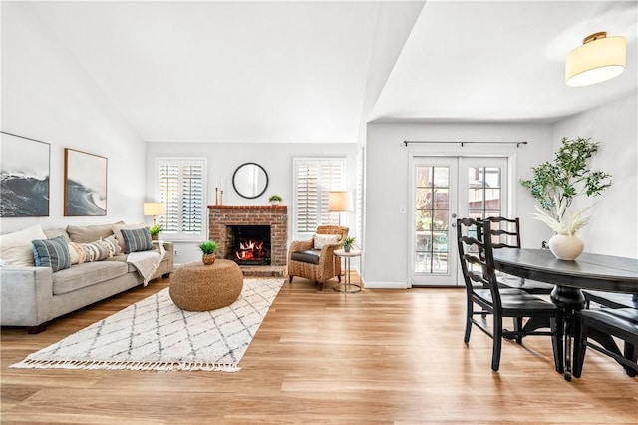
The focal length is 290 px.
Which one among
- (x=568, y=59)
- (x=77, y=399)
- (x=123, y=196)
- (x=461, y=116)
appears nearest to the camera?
(x=77, y=399)

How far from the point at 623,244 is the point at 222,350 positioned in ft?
13.7

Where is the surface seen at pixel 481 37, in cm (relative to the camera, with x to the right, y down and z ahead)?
(124, -133, 220)

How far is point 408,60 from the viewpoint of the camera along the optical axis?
2.50 m

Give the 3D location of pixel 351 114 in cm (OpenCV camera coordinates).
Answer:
(53, -161, 473)

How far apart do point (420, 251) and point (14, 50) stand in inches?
220

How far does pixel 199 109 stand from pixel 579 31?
474cm

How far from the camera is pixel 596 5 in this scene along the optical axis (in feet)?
6.15

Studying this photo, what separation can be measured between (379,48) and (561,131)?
9.24 ft

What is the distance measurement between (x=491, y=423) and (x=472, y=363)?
2.02ft

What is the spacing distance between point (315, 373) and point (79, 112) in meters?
4.76

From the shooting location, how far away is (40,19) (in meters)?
3.53

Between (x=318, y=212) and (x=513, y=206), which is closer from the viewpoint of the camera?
(x=513, y=206)

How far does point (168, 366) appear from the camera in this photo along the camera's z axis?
2.08 m

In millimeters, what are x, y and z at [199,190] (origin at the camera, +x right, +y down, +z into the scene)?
(-2248, -423, 5438)

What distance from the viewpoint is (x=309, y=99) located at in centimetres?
450

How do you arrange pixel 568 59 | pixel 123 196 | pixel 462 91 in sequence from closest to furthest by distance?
pixel 568 59 → pixel 462 91 → pixel 123 196

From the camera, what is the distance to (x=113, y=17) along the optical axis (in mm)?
3514

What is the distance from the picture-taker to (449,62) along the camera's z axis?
8.33 ft

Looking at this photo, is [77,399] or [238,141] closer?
[77,399]

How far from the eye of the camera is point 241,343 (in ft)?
7.86

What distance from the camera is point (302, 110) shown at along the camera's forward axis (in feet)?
15.4

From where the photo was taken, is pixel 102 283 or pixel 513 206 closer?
pixel 102 283
